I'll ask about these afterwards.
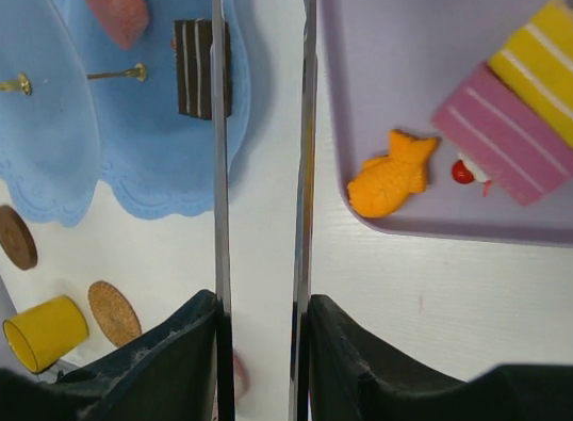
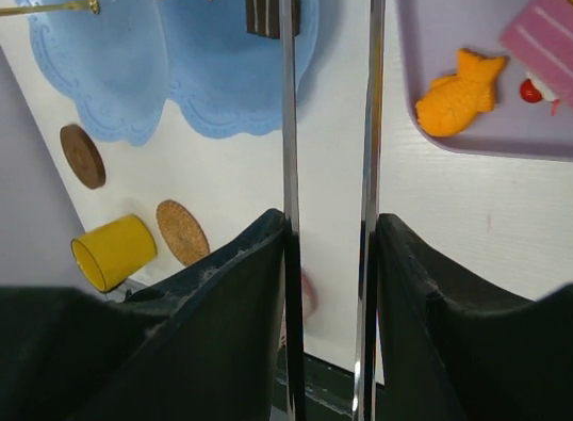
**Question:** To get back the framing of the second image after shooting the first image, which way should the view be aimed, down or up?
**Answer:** Down

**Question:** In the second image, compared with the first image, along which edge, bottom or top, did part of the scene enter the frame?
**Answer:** Bottom

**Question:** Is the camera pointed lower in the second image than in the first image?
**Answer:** Yes

